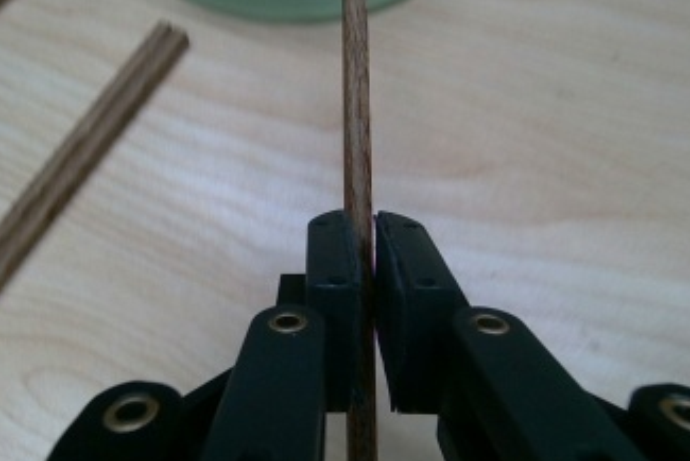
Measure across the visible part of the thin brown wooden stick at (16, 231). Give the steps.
Actual size ≈ 1.3 cm
Edge pixels: (3, 221), (35, 246)
Size in pixels = √((35 − 3)² + (246 − 221)²) = 41 px
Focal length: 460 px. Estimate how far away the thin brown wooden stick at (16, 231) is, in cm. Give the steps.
Distance from the camera = focal length × actual size ÷ size in pixels = 460 × 1.3 ÷ 41 = 14.6 cm
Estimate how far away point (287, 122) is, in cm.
17.5
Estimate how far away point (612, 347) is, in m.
0.141
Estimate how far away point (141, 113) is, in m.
0.176
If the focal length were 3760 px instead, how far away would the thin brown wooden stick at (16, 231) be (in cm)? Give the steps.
Distance from the camera = focal length × actual size ÷ size in pixels = 3760 × 1.3 ÷ 41 = 119.2 cm
